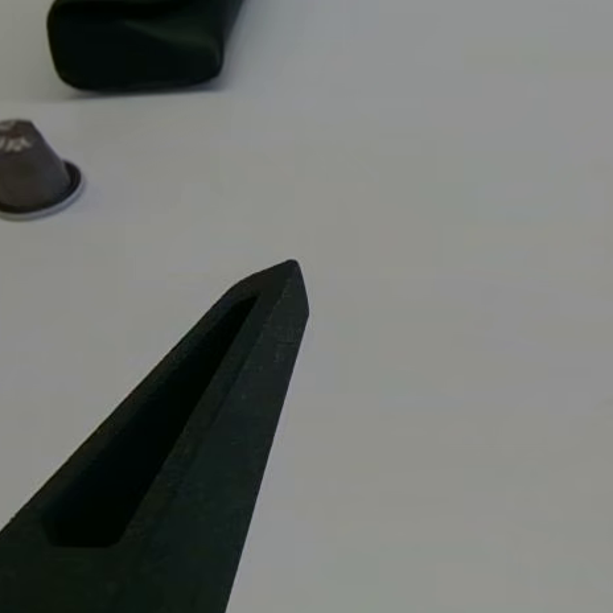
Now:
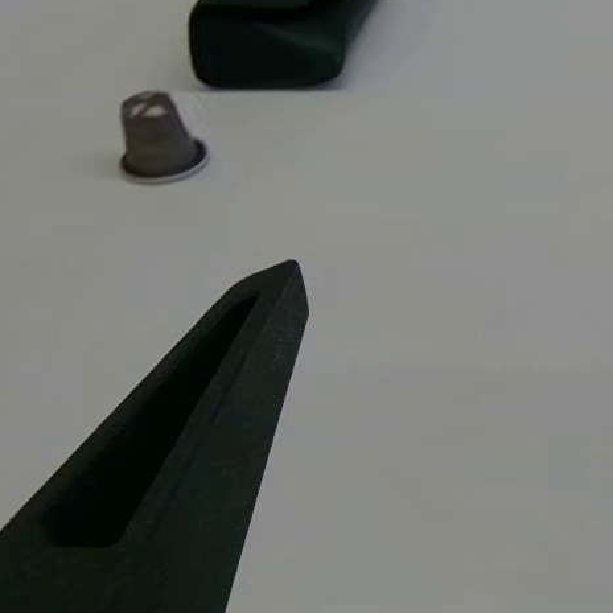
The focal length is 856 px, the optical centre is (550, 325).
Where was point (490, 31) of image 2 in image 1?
[380, 4]
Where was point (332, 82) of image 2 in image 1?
[213, 80]
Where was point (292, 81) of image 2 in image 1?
[170, 82]
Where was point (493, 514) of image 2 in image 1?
[409, 578]
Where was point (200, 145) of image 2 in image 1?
[73, 170]
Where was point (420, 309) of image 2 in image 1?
[324, 350]
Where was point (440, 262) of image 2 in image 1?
[341, 292]
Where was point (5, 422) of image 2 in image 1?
out of view
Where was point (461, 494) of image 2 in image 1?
[377, 559]
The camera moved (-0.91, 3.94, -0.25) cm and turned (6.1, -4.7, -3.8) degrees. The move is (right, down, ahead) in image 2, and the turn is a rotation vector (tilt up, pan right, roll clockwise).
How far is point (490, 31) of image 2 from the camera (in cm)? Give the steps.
In image 1: (380, 4)
Lens distortion: small
Corrected for the turn = (380, 4) rotated by (-6.1, 4.7, 3.8) degrees = (474, 100)
Parallax in y = 100 - 31 = 69 px
Pixels from centre = 100 - 325 = -225 px
Depth = (focal length · move down - pixels from centre · move ahead) / parallax = (856 · 3.94 - (-225) · (-0.25)) / 69 = (3372.64 - 56.25) / 69 = 3316.39 / 69 = 48.1 cm
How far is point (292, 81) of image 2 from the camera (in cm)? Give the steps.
In image 1: (170, 82)
Lens distortion: small
Corrected for the turn = (170, 82) rotated by (-6.1, 4.7, 3.8) degrees = (272, 163)
Parallax in y = 163 - 81 = 82 px
Pixels from centre = 163 - 325 = -162 px
Depth = (focal length · move down - pixels from centre · move ahead) / parallax = (856 · 3.94 - (-162) · (-0.25)) / 82 = (3372.64 - 40.5) / 82 = 3332.14 / 82 = 40.6 cm
